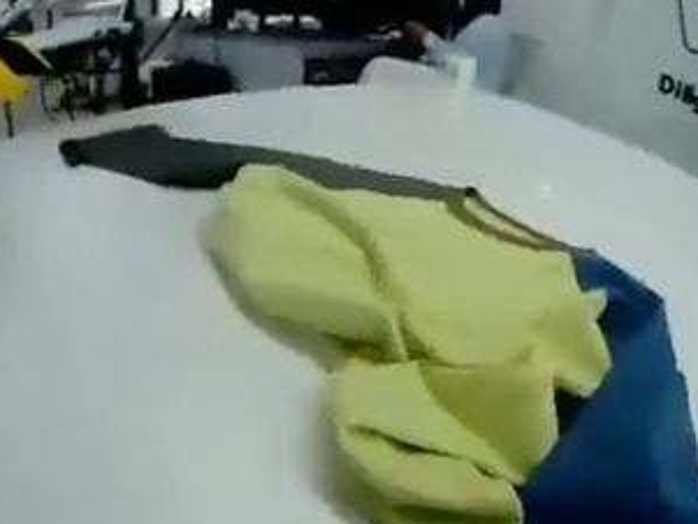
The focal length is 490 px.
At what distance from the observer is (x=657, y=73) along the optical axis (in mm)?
2102

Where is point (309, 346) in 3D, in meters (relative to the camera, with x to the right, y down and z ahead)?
(-0.019, 0.041, 0.237)

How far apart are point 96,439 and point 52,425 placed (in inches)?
0.93

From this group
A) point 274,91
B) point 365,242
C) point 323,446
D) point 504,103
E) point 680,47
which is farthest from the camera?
point 680,47

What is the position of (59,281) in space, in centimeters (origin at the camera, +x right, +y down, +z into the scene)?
(-17.6, 0.7, 26.4)

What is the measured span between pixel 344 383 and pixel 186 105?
0.629 m

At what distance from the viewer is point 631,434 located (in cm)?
15.6

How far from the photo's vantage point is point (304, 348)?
235mm

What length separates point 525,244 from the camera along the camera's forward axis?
1.171 ft

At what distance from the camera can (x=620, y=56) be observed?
7.267 ft

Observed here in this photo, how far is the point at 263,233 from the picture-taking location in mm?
278

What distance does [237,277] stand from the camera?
0.261m

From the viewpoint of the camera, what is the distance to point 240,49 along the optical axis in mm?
2462

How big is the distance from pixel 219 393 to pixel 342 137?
16.77 inches

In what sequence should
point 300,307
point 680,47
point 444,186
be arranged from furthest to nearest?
point 680,47, point 444,186, point 300,307

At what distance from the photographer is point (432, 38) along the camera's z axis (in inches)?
84.00

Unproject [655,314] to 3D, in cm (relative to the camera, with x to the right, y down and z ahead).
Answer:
(16.7, 2.2, 23.0)

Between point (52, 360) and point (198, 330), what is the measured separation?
0.077 metres

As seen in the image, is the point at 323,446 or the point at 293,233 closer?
the point at 323,446

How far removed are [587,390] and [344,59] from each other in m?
2.390

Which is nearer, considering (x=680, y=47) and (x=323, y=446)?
(x=323, y=446)

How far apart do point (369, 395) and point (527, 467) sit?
6.8cm

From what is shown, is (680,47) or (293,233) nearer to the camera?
(293,233)
